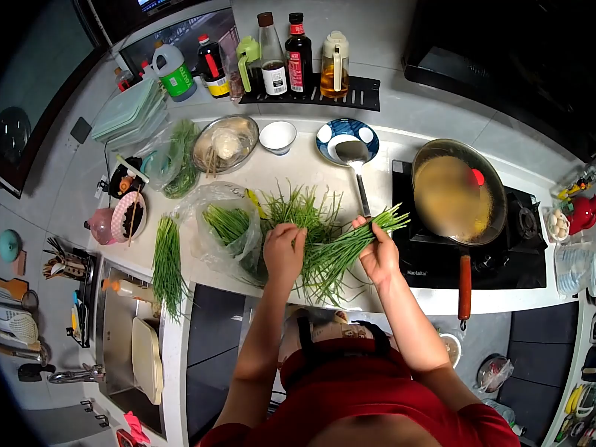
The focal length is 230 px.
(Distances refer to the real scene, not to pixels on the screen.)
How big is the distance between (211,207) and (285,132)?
0.349 meters

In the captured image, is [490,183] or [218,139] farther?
[218,139]

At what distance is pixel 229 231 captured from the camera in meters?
0.680

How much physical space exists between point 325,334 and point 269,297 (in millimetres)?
182

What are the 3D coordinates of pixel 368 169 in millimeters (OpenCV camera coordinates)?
(243, -189, 760)

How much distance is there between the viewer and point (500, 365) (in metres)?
0.886

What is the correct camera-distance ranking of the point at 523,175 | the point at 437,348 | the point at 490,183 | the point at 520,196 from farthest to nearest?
1. the point at 523,175
2. the point at 520,196
3. the point at 490,183
4. the point at 437,348

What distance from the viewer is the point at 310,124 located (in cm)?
78.8

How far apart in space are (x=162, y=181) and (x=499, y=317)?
220.0 cm

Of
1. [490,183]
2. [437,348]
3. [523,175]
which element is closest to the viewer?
[437,348]

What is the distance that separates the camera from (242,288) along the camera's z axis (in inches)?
26.52

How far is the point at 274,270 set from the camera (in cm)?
40.7

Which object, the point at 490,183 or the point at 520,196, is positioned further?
the point at 520,196

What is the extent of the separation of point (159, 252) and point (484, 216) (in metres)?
1.006

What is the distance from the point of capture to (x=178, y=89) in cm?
70.6

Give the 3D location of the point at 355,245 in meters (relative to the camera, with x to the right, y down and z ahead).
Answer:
(0.112, 0.044, 0.442)

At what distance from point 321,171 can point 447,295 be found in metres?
0.569

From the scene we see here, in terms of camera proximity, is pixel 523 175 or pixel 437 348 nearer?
pixel 437 348

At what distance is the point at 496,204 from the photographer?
1.546ft

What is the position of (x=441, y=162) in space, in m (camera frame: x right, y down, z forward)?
(0.399, -0.175, 0.536)

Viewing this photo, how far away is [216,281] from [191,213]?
0.804 feet

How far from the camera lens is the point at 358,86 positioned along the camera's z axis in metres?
0.570

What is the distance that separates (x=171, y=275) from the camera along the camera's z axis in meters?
0.661
